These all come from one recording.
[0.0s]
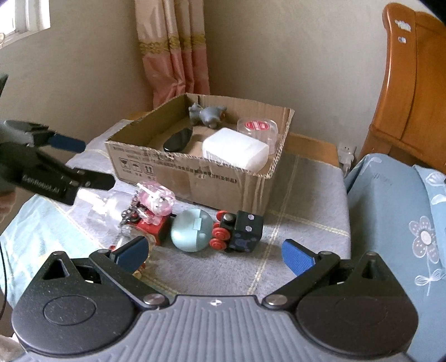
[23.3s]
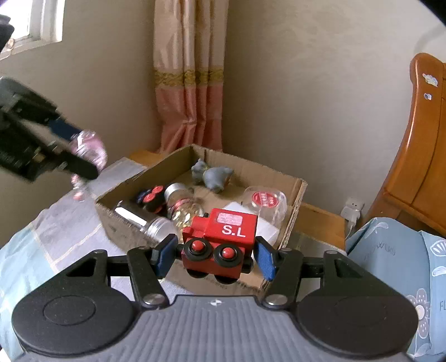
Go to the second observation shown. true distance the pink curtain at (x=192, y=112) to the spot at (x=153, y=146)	10.4 inches
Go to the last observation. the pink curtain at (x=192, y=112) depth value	26.5 inches
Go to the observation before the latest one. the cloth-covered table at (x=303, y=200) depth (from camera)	11.7 inches
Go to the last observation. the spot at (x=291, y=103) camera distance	30.0 inches
